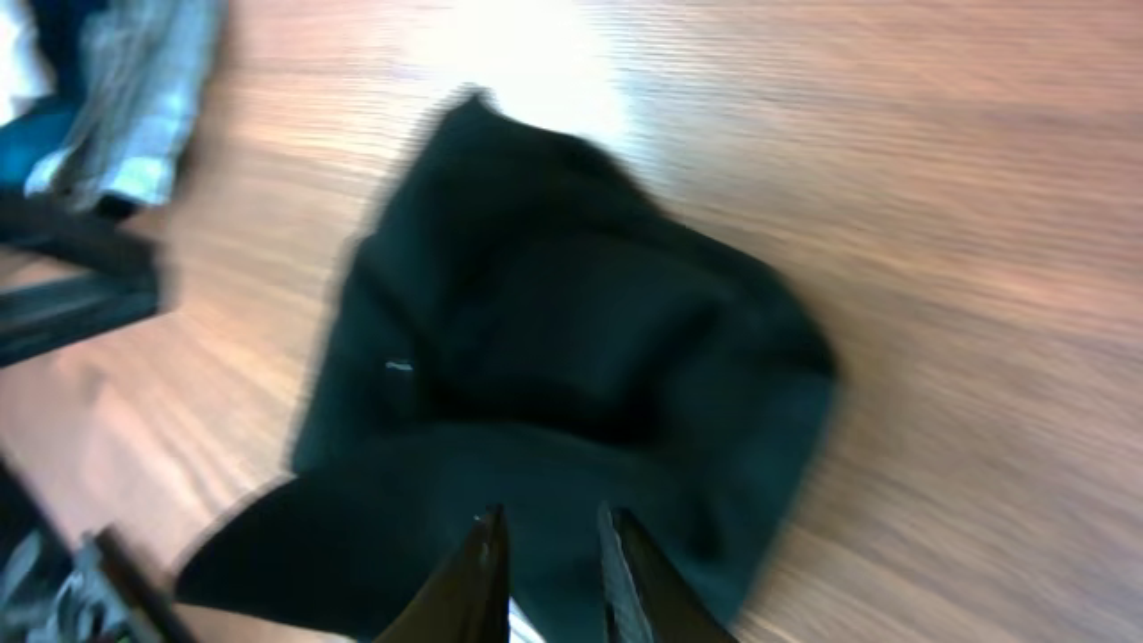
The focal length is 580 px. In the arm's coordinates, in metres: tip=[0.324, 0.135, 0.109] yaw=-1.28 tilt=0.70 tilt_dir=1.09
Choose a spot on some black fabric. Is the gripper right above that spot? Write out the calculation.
Black fabric: pixel (577, 363)
Spot straight below the gripper: (740, 440)
Offset right in the picture ≈ -0.049 m
Offset up in the picture ≈ 0.024 m
Picture right, in the arm's axes = (cos(yaw), sin(yaw)) = (cos(-1.28), sin(-1.28)) = (0.287, -0.958)
Picture up, in the arm's axes = (-sin(yaw), cos(yaw)) = (0.958, 0.287)
Move = offset right × picture right + offset up × picture up = -0.049 × (0.287, -0.958) + 0.024 × (0.958, 0.287) = (0.009, 0.054) m
New position = tip + move = (0.324, 0.135) + (0.009, 0.054) = (0.333, 0.189) m
Length of the move = √(0.009² + 0.054²) = 0.055 m
Lined up (within 0.02 m)? 0.055 ≥ 0.02, so no
